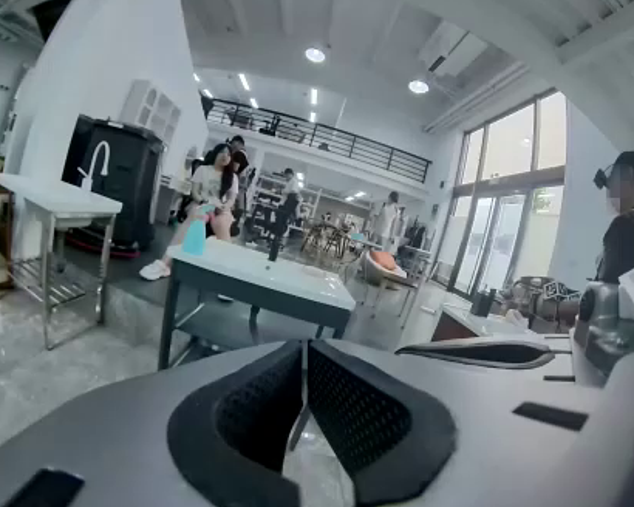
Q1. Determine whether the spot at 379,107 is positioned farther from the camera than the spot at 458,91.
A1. yep

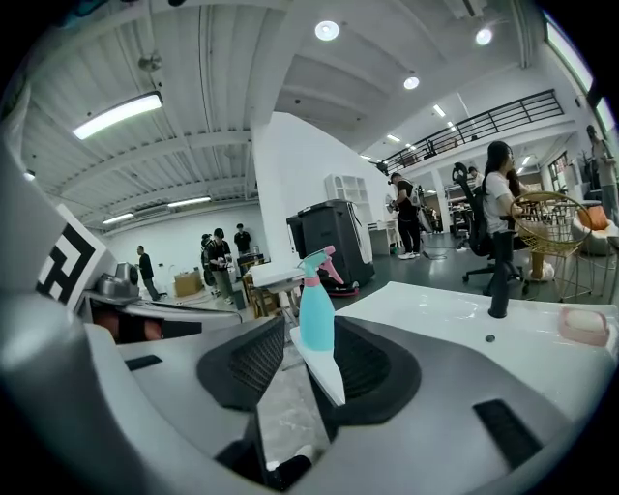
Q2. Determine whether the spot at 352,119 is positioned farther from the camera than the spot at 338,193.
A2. yep

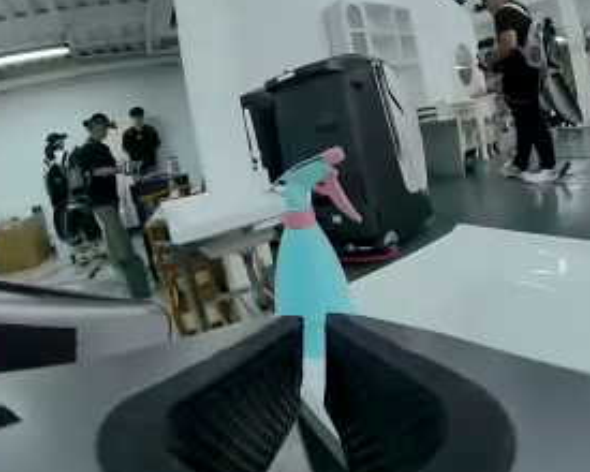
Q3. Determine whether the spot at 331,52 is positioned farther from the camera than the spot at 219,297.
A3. yep

